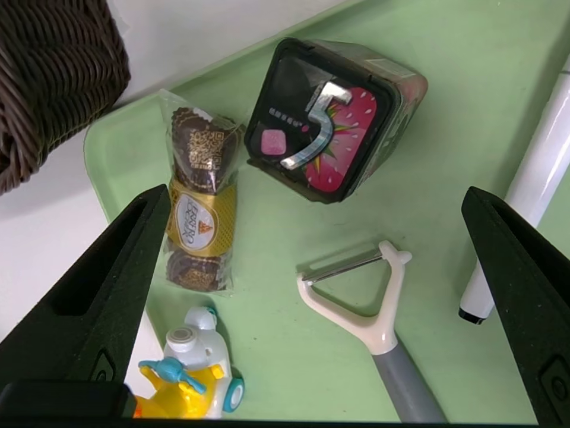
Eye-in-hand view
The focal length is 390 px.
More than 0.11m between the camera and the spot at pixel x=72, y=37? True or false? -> True
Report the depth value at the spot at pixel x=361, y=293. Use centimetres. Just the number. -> 22.6
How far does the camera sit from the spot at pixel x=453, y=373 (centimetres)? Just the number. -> 21.7
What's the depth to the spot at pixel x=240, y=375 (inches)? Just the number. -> 11.7
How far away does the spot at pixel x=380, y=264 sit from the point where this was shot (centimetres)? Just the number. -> 21.5
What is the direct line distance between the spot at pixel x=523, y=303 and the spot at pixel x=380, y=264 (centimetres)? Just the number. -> 12.3
